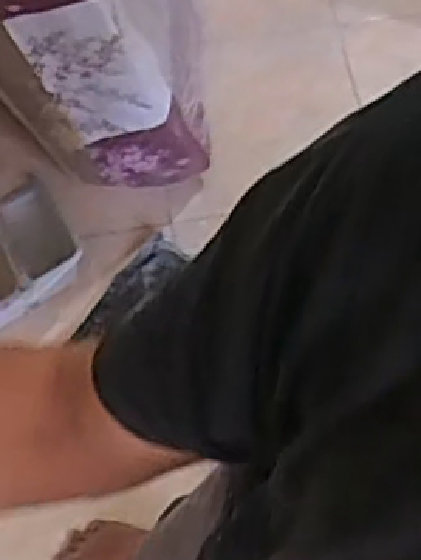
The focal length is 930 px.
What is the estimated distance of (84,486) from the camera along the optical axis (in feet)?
1.525

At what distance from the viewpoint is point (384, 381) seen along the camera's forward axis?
25.9 centimetres

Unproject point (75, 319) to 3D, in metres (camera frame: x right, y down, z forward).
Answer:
(-0.228, 0.063, 1.613)

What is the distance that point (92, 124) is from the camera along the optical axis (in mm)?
1406

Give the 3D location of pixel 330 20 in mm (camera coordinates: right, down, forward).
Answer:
(223, -484, 1686)

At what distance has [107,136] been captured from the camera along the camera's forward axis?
56.33 inches

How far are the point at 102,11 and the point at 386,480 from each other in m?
1.044

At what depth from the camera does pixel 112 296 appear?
5.183ft

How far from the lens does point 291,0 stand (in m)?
1.694

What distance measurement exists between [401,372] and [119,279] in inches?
52.16

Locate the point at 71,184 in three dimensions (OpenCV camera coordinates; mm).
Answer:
(-229, -160, 1554)

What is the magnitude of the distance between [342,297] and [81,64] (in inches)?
42.47

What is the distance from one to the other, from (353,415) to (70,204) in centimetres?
132.9

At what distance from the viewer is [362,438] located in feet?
0.883

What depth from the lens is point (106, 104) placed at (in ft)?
4.461

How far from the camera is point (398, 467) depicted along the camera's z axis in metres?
0.260

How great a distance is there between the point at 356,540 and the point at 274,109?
1495 mm
